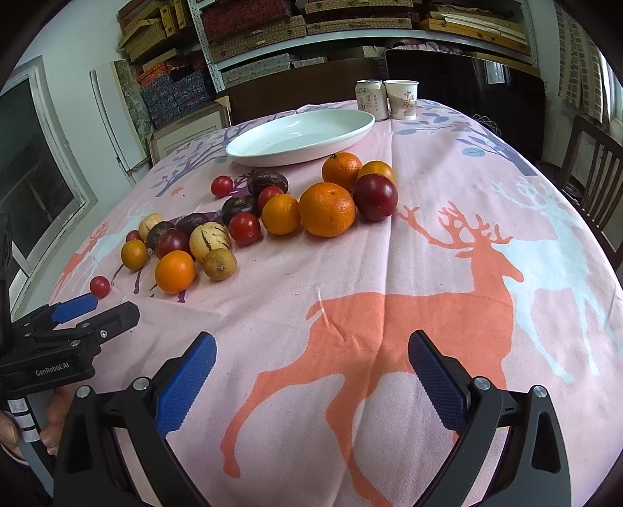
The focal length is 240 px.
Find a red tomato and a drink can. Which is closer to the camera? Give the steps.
Red tomato: pixel (245, 229), depth ≈ 20.5 cm
Drink can: pixel (370, 92), depth ≈ 37.4 cm
Depths: 20.5 < 37.4
Closer to the camera: red tomato
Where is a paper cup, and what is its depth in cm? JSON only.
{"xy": [401, 90], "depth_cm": 35.1}
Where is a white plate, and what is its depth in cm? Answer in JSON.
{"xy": [299, 138], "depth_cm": 39.6}
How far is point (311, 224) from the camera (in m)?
0.190
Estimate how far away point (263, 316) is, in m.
0.156
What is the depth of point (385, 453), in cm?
8.6
